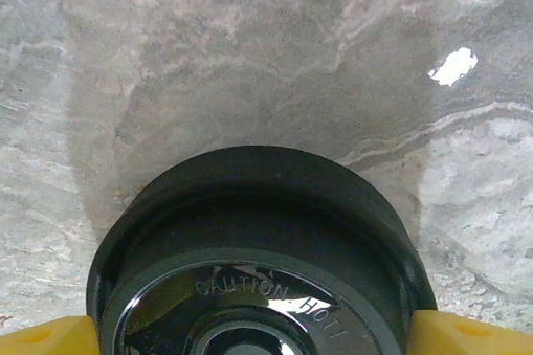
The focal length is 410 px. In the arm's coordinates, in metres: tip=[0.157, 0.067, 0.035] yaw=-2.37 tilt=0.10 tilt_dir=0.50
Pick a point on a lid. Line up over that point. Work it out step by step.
Lid: pixel (248, 230)
Where the gripper would land: (253, 333)
Error right in the picture: about -0.001 m
Error up in the picture: about 0.026 m
Picture right, in the arm's axes = (cos(yaw), sin(yaw)) = (cos(-2.37), sin(-2.37)) = (-0.717, -0.697)
Picture up, in the arm's axes = (-sin(yaw), cos(yaw)) = (0.697, -0.717)
Move = error right * picture right + error up * picture up = -0.001 * (-0.717, -0.697) + 0.026 * (0.697, -0.717) = (0.019, -0.018) m
New position = tip + move = (0.157, 0.067) + (0.019, -0.018) = (0.176, 0.049) m
Length of the move = sqrt(0.019^2 + (-0.018)^2) = 0.026 m
Lined up before the move (within 0.02 m)? 0.026 >= 0.02, so no
